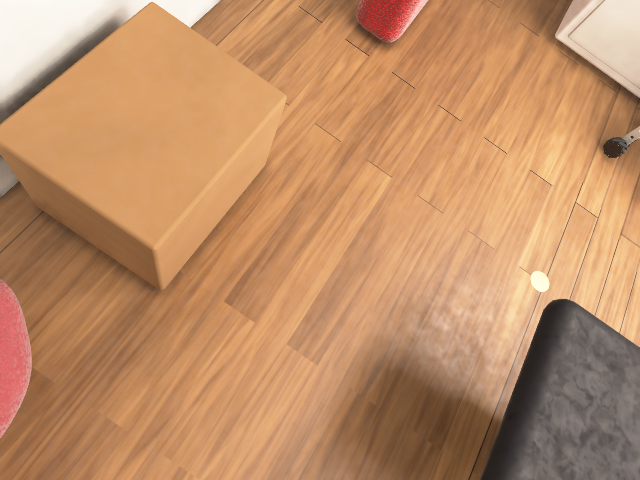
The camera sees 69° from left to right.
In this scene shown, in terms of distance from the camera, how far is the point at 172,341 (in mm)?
1513

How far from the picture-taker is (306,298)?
1.680m

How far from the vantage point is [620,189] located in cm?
228.4

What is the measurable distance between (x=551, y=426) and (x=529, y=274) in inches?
35.64

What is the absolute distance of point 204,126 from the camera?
4.296ft

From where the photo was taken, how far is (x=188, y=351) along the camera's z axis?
151.6cm

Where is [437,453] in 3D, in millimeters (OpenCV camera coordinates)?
(404, 735, 1617)

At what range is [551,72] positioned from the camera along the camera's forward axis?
8.007ft

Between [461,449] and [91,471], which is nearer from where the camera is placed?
[91,471]

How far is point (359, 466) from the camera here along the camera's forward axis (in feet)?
5.037

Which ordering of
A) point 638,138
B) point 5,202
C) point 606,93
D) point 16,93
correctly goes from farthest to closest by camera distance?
point 606,93 > point 638,138 > point 5,202 > point 16,93

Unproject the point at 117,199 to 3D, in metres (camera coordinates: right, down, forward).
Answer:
(-0.507, -0.101, 1.177)

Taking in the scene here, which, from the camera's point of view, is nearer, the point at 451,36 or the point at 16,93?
the point at 16,93

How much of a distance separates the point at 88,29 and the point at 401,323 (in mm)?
1409

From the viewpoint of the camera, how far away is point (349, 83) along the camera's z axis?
206.3cm

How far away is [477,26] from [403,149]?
924mm

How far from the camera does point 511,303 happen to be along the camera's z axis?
1900 millimetres

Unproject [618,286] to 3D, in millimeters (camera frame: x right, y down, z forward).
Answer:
(1319, 206, 2077)

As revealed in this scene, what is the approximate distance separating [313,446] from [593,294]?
4.503 ft

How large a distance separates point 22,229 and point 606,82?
2820mm

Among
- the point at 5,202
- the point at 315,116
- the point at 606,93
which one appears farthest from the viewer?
the point at 606,93

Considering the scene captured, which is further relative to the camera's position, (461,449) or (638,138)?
(638,138)

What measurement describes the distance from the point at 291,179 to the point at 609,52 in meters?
1.799
